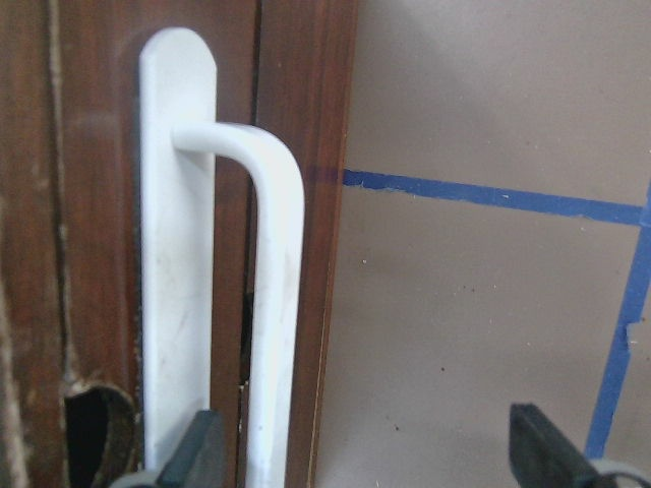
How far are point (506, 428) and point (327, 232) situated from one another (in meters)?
0.155

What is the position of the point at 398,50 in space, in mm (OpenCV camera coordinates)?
(38, -105, 252)

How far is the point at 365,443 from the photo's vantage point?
307mm

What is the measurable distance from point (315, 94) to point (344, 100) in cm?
4.3

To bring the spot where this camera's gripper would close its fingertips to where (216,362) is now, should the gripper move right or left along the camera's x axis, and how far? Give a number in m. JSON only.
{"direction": "left", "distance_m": 0.050}

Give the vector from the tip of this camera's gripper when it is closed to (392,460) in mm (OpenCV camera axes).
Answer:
(30, 80, 142)

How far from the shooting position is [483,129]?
0.807 feet

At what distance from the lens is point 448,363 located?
278 mm

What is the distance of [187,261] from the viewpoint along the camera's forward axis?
0.415ft

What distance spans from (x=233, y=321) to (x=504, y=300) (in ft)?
0.531

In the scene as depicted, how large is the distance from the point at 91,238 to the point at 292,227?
0.145 feet

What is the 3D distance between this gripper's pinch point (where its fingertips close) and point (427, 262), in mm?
128

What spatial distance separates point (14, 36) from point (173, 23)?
0.139ft

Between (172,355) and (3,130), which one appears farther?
(172,355)

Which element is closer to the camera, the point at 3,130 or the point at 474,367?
the point at 3,130

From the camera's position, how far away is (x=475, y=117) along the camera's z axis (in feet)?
0.808

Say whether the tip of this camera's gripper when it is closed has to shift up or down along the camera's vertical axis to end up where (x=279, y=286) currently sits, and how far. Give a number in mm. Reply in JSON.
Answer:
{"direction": "up", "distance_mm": 48}

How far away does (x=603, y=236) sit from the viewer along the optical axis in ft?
0.779

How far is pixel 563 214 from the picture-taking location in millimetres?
242

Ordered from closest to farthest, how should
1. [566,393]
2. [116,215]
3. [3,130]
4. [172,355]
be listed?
[3,130] < [116,215] < [172,355] < [566,393]

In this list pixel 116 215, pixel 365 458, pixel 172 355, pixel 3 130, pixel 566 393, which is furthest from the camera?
pixel 365 458

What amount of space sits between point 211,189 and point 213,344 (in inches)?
2.13

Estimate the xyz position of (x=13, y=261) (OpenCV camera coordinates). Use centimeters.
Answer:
(-5.6, 0.3, 8.4)

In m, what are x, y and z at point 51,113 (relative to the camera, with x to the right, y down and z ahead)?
(-0.051, -0.025, 0.087)

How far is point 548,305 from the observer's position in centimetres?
25.3

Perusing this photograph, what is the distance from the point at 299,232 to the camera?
0.389ft

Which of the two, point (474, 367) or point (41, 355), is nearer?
point (41, 355)
